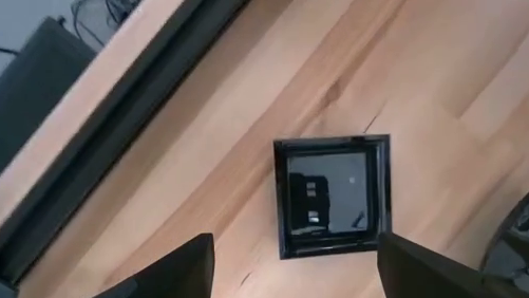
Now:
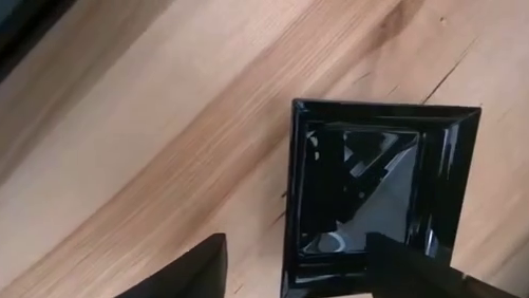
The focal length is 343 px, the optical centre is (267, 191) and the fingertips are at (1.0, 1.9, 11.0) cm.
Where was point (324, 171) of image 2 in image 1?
[300, 180]
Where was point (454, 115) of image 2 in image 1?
[374, 140]
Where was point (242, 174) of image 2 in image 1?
[254, 187]
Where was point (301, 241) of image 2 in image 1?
[292, 227]
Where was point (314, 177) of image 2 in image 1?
[294, 184]
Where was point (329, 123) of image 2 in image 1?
[301, 151]
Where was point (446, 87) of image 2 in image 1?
[375, 125]
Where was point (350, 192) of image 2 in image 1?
[321, 196]
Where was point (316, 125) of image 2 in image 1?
[292, 154]
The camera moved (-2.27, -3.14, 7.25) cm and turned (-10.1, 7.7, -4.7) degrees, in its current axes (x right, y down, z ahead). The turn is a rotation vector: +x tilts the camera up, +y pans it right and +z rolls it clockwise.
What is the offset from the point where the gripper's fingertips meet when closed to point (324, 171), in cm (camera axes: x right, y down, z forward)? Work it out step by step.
Match in image 1: (300, 180)
Lens distortion: small
Without the rotation = (300, 180) rotated by (10.1, -7.7, 4.7) degrees = (257, 120)
Disparity in x = 257 - 324 = -67 px
Pixels from centre = 257 - 267 = -10 px
Depth = (focal length * move right - pixels from centre * move ahead) / disparity = (343 * (-2.27) - (-10) * 7.25) / (-67) = (-778.61 - (-72.5)) / (-67) = -706.11 / (-67) = 10.5 cm
Right of the camera = (x - centre x) * depth / focal length = (324 - 267) * 10.5 / 343 = 1.7 cm
Down from the camera = (y - centre y) * depth / focal length = (171 - 191) * 10.5 / 343 = -0.6 cm
From the fingertips = (right, down, depth) - fingertips = (1.7, -0.6, 10.5) - (1.0, 1.9, 11.0) = (0.7, -2.5, -0.5) cm
Is that point where the fingertips would close? no
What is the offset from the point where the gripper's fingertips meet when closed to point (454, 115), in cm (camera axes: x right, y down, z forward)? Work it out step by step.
Match in image 1: (374, 140)
Lens distortion: small
Without the rotation = (374, 140) rotated by (10.1, -7.7, 4.7) degrees = (335, 86)
Disparity in x = 335 - 454 = -119 px
Pixels from centre = 335 - 267 = 68 px
Depth = (focal length * move right - pixels from centre * move ahead) / disparity = (343 * (-2.27) - 68 * 7.25) / (-119) = (-778.61 - 493) / (-119) = -1271.61 / (-119) = 10.7 cm
Right of the camera = (x - centre x) * depth / focal length = (454 - 267) * 10.7 / 343 = 5.8 cm
Down from the camera = (y - centre y) * depth / focal length = (115 - 191) * 10.7 / 343 = -2.4 cm
From the fingertips = (right, down, depth) - fingertips = (5.8, -2.4, 10.7) - (1.0, 1.9, 11.0) = (4.8, -4.3, -0.3) cm
Is that point where the fingertips would close? no
